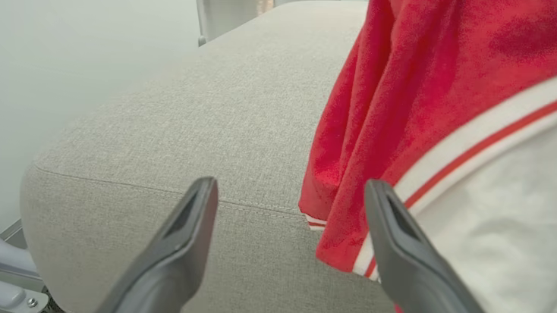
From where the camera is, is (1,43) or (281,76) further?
(1,43)

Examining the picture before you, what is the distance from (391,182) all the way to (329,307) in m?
0.207

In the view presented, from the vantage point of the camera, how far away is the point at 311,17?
0.843m

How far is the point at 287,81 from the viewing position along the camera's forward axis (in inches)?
20.22

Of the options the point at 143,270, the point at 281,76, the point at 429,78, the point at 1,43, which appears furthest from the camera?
the point at 1,43

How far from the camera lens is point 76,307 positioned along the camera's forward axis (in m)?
0.470

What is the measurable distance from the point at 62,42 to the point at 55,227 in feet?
1.735

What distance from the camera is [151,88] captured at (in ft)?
1.725

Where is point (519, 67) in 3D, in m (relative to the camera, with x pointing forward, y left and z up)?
(0.134, -0.087, 0.033)

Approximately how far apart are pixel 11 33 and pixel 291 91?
549mm

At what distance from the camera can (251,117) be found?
1.429 feet

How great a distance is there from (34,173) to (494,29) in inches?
18.35

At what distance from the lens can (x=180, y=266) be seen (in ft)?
0.253

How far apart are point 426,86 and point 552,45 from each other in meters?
0.045

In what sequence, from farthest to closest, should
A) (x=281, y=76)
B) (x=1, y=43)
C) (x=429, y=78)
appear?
(x=1, y=43) → (x=281, y=76) → (x=429, y=78)

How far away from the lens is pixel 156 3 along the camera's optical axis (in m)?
1.071

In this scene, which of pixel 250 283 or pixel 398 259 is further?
pixel 250 283

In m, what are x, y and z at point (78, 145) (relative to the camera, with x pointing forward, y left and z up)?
(0.428, 0.230, 0.012)

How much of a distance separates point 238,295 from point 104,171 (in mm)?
192

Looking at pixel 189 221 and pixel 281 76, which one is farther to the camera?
pixel 281 76

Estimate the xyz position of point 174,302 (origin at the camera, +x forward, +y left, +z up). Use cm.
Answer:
(7.5, 2.1, -3.0)

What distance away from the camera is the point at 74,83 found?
0.823 meters

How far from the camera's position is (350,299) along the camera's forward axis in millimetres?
326
